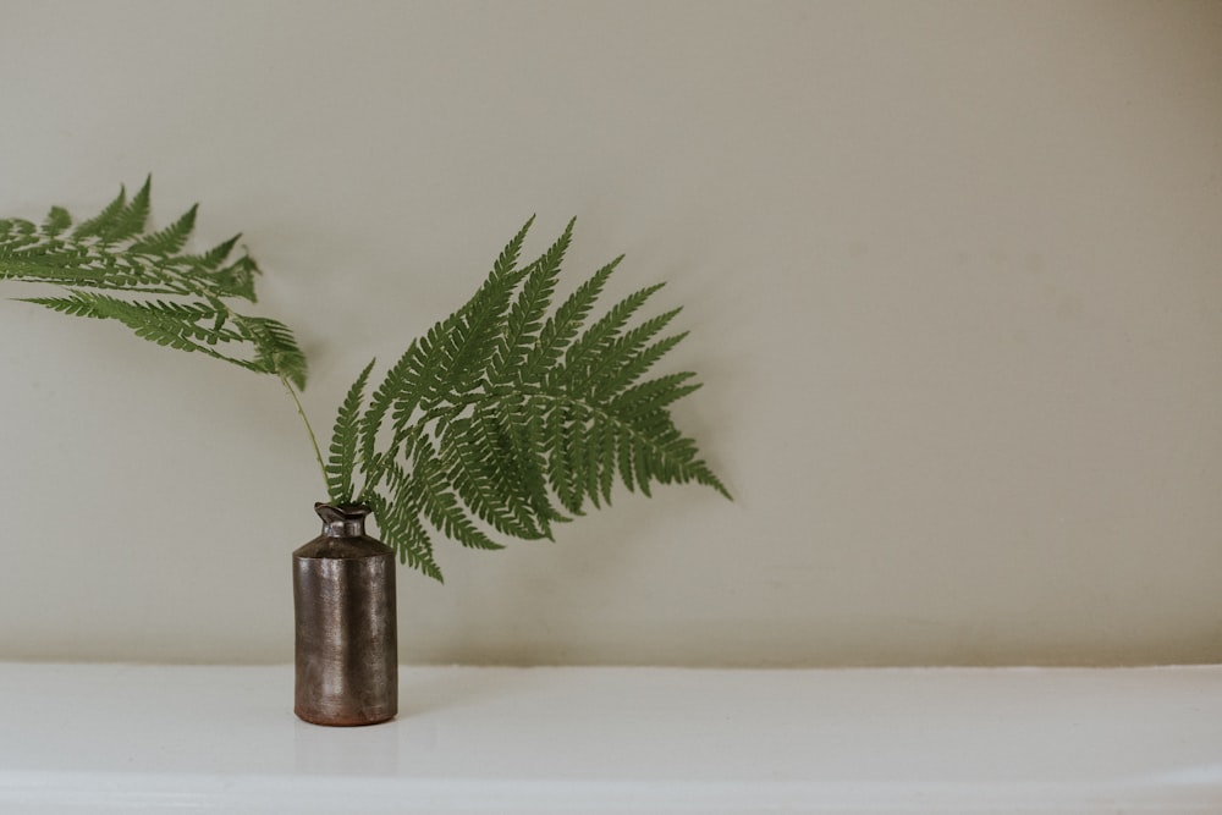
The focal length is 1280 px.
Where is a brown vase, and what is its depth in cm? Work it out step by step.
Location: (345, 623)
Edge pixels: (342, 506), (347, 723)
Size in pixels = √((347 - 342)² + (723 - 506)²) = 217 px
Actual size ≈ 13.4 cm
Depth = focal length × actual size / size in pixels = 1280 × 13.4 / 217 = 79.0 cm
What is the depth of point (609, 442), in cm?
84.0
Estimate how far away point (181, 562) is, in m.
0.937
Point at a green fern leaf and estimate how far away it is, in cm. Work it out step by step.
Location: (519, 412)
Edge pixels: (336, 482), (684, 335)
Size in pixels = √((684 - 336)² + (482 - 335)²) = 378 px
Actual size ≈ 24.5 cm
Depth = focal length × actual size / size in pixels = 1280 × 24.5 / 378 = 83.0 cm
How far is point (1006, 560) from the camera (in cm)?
92.4
